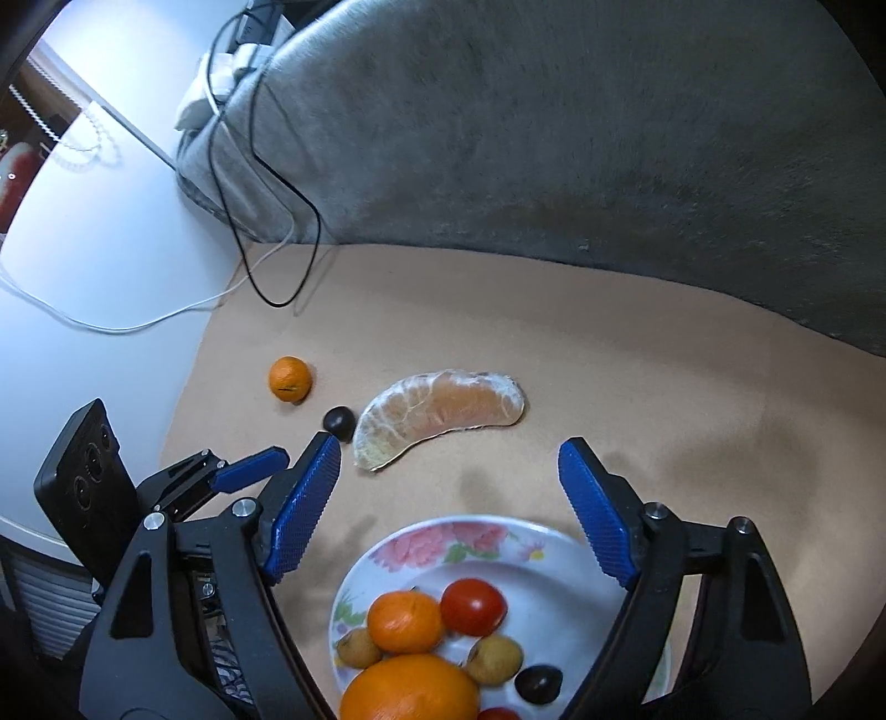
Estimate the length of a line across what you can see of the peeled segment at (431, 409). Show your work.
Actual size ≈ 3.7 cm
Endpoints: (420, 374), (440, 434)
Size in pixels = √((440 − 420)² + (434 − 374)²) = 63 px
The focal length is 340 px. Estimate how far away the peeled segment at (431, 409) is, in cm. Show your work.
Depth = focal length × actual size ÷ size in pixels = 340 × 3.7 ÷ 63 = 20.0 cm
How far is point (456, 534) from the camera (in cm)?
14.4
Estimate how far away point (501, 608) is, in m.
0.122
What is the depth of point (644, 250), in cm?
15.4
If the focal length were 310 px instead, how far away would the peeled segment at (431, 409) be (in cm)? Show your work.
Depth = focal length × actual size ÷ size in pixels = 310 × 3.7 ÷ 63 = 18.2 cm
